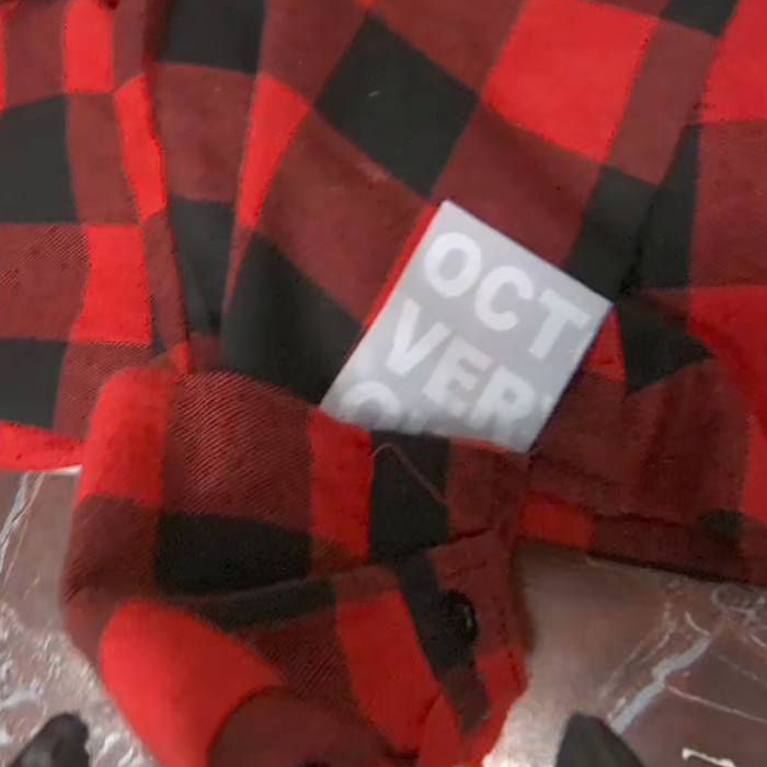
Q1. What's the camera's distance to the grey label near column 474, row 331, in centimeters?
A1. 19 cm.

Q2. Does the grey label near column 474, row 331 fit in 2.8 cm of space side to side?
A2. No.

